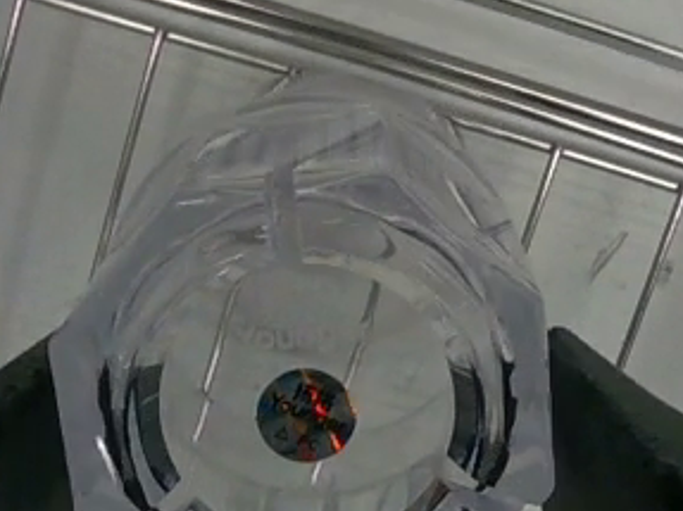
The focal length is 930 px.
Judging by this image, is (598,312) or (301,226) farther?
(598,312)

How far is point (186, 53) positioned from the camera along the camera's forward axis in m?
0.222

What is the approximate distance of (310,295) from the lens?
0.121 metres

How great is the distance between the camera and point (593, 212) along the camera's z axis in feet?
0.750

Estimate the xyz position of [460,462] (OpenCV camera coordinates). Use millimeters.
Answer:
(16, 28, 125)

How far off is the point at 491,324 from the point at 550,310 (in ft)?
0.385

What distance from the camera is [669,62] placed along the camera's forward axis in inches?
8.71

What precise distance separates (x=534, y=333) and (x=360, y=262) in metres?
0.025

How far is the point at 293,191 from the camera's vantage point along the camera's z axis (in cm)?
12.0

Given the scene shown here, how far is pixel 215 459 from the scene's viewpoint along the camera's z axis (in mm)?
127

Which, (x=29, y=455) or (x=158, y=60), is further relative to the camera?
(x=158, y=60)

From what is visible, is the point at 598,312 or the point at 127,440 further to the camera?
the point at 598,312

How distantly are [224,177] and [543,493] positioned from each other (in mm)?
60

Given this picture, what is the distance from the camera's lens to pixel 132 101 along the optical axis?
22.5 cm

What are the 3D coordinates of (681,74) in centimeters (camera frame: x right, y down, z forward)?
(8.3, -4.4, 22.2)

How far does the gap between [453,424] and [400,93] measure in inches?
4.52

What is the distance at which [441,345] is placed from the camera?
12.2cm

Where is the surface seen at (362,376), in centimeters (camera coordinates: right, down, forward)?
(0.3, 1.6, 12.4)

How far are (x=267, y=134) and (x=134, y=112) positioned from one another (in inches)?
3.93

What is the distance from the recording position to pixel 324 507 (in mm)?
127

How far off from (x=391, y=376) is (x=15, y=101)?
0.470 feet
